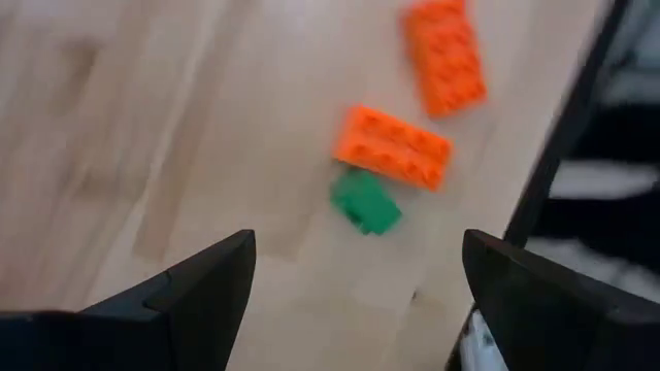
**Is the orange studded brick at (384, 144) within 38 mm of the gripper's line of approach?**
yep

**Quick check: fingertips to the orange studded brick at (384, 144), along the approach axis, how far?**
about 80 mm

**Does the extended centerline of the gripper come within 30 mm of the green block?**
yep

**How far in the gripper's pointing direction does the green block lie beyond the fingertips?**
about 74 mm

